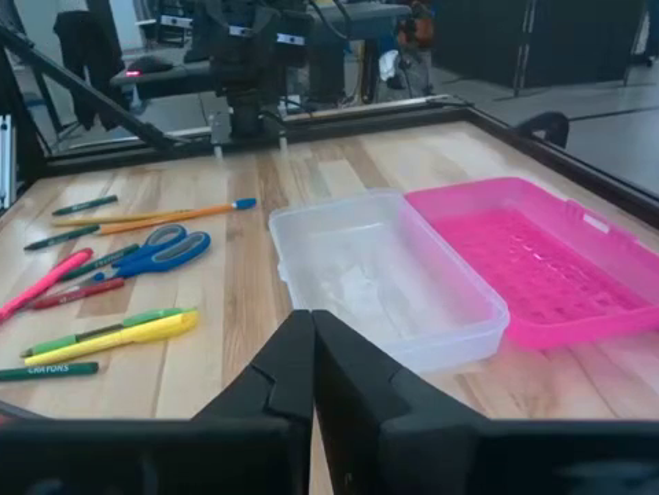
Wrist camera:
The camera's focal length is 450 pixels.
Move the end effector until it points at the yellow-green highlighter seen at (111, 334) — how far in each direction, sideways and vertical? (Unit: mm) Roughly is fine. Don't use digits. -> Left one hundred thirty-six millimetres, down one hundred thirty-three millimetres
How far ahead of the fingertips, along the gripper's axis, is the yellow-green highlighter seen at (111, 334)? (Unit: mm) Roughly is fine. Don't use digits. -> Two hundred fifteen millimetres
